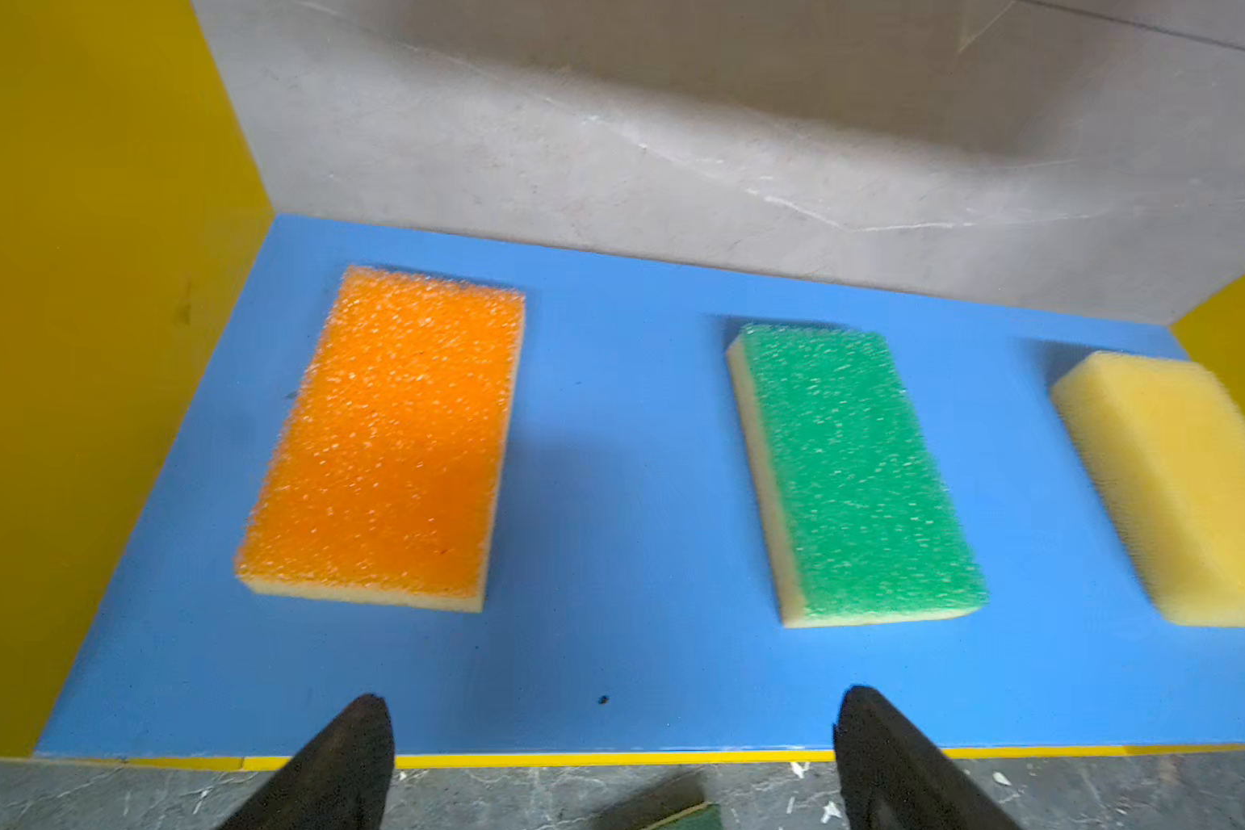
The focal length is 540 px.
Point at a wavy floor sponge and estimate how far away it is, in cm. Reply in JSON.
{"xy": [868, 544], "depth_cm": 18.8}
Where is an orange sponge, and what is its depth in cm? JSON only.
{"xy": [372, 517], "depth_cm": 16.6}
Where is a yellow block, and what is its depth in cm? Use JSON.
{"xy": [55, 211], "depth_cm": 13.6}
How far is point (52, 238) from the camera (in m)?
0.136
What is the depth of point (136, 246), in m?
0.163
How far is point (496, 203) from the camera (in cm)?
43.4
